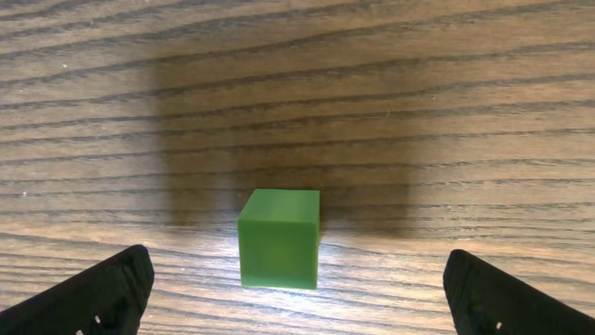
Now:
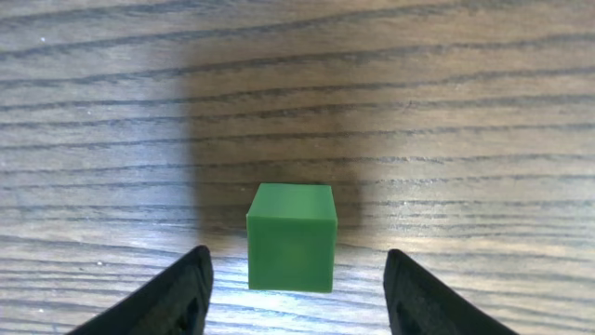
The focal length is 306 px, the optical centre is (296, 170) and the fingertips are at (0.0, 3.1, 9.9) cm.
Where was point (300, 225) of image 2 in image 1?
[284, 228]
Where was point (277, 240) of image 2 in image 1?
[265, 241]
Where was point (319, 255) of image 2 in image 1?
[302, 255]
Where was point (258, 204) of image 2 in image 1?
[250, 208]
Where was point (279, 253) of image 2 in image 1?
[267, 253]
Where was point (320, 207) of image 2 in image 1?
[304, 211]
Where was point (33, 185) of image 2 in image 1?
[58, 192]
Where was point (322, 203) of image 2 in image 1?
[307, 207]
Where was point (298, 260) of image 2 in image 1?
[284, 259]
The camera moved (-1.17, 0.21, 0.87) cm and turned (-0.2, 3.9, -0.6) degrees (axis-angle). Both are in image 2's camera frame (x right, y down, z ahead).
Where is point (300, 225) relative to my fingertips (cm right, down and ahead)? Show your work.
Match in image 1: (284, 228)
Lens distortion: small
With the camera's turn undone = (284, 228) rotated by (0.2, -3.9, 0.6) degrees = (262, 227)
Shift in x = 262 - 300 = -38 px
Pixels from centre = 262 - 296 = -34 px
Depth = (focal length · move right - pixels from centre · move ahead) / shift = (306 · (-1.17) - (-34) · 0.87) / (-38) = (-358.02 - (-29.58)) / (-38) = -328.44 / (-38) = 8.6 cm
Right of the camera = (x - centre x) · depth / focal length = (300 - 296) · 8.6 / 306 = 0.1 cm
Down from the camera = (y - centre y) · depth / focal length = (225 - 170) · 8.6 / 306 = 1.5 cm
Offset = (right, down, depth) - fingertips = (0.1, 1.5, 8.6) - (0.0, 3.1, 9.9) = (0.1, -1.6, -1.3) cm
Between the fingers? no
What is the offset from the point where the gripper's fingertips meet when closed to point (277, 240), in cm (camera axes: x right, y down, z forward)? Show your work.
Match in image 1: (265, 241)
Lens distortion: small
With the camera's turn undone = (265, 241) rotated by (0.2, -3.9, 0.6) degrees = (243, 240)
Shift in x = 243 - 277 = -34 px
Pixels from centre = 243 - 296 = -53 px
Depth = (focal length · move right - pixels from centre · move ahead) / shift = (306 · (-1.17) - (-53) · 0.87) / (-34) = (-358.02 - (-46.11)) / (-34) = -311.91 / (-34) = 9.2 cm
Right of the camera = (x - centre x) · depth / focal length = (277 - 296) · 9.2 / 306 = -0.6 cm
Down from the camera = (y - centre y) · depth / focal length = (240 - 170) · 9.2 / 306 = 2.1 cm
Offset = (right, down, depth) - fingertips = (-0.6, 2.1, 9.2) - (0.0, 3.1, 9.9) = (-0.6, -1.0, -0.7) cm
Between the fingers? maybe
